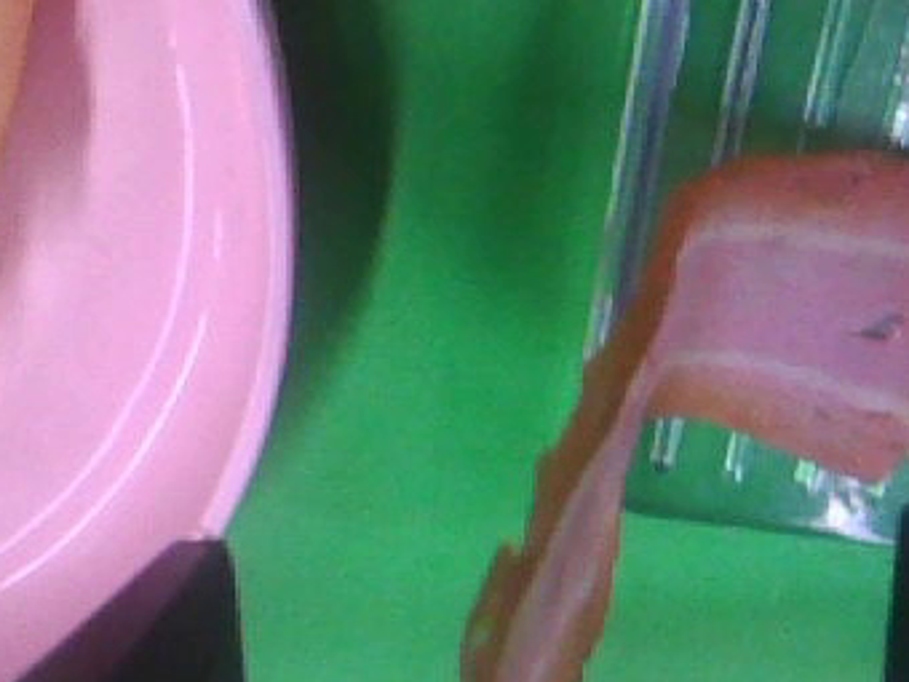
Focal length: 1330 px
Query: In the direction the gripper is pointing, how far off is the bacon (inches)? Digits only.
Result: 3.0
Query: fingertips to the plate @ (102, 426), forward component along the tool axis only (inches)? Digits only.
Result: 3.2
Query: The bacon sideways from the fingers: how far (inches)? Digits only. Positive means right.
Result: +1.6
Query: Does reaching the plate mean moving the hand left or right?
Result: left
